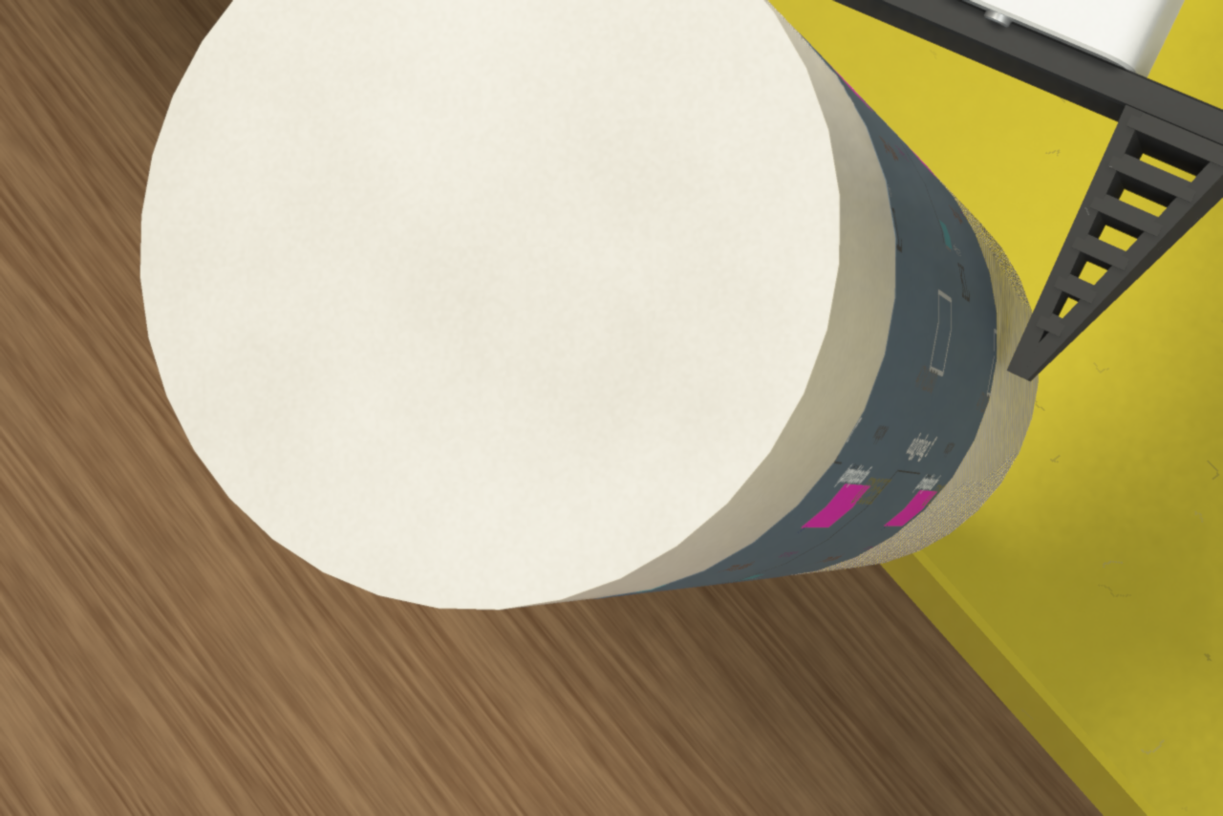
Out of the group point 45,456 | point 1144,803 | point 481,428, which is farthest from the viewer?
point 45,456

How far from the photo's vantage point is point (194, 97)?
0.28 meters

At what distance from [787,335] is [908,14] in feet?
0.53

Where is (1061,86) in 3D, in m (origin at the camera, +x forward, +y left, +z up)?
(0.399, -0.080, 0.057)

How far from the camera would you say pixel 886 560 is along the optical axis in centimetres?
47.3

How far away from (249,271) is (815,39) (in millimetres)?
453

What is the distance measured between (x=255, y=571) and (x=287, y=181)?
1.23 metres

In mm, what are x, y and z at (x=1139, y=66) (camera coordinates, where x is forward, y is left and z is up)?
(392, -92, 60)

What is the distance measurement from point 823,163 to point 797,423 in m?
0.03

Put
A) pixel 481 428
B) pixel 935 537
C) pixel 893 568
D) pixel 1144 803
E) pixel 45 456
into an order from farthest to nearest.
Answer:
pixel 45 456, pixel 893 568, pixel 1144 803, pixel 935 537, pixel 481 428

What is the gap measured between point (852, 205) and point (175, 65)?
4.768 ft

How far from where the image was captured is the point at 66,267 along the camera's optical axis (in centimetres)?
158.0

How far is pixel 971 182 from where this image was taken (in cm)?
68.1

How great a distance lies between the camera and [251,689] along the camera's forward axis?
1448mm

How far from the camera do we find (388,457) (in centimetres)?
26.8

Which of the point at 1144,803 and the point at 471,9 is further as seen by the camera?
the point at 1144,803

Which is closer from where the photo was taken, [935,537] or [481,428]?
[481,428]

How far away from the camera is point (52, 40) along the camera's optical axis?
1663mm

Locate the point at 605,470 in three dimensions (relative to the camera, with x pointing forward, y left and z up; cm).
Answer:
(26.1, 0.1, -0.7)

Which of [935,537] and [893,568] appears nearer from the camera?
[935,537]

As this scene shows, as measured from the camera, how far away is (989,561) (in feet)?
2.06

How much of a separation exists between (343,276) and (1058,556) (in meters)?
0.40

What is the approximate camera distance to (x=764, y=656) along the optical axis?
1.46 m
